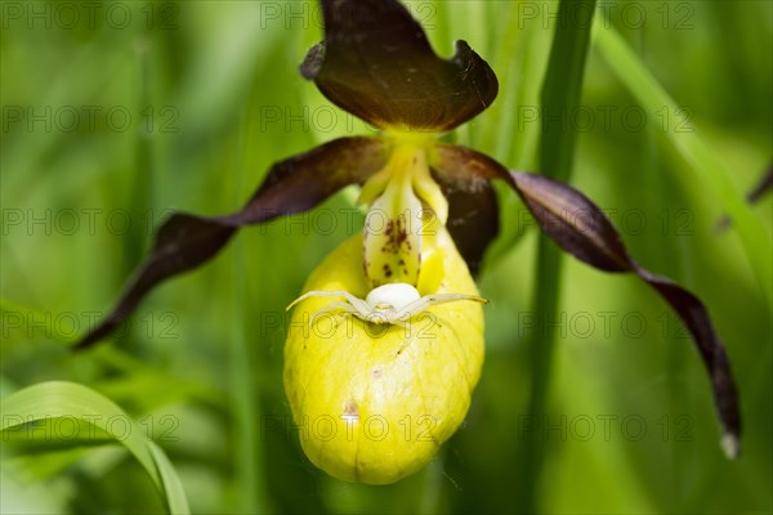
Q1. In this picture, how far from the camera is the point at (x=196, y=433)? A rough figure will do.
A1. 226 millimetres

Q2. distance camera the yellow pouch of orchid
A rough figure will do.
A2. 165 millimetres

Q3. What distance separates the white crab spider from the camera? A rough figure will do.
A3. 175 millimetres

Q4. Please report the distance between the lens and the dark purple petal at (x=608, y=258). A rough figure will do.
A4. 185 millimetres

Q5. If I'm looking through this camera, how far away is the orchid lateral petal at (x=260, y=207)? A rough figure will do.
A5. 192 millimetres

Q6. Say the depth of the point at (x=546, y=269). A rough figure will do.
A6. 192 millimetres

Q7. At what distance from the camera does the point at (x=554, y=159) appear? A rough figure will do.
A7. 185 millimetres

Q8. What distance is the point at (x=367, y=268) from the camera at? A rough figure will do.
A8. 186 millimetres

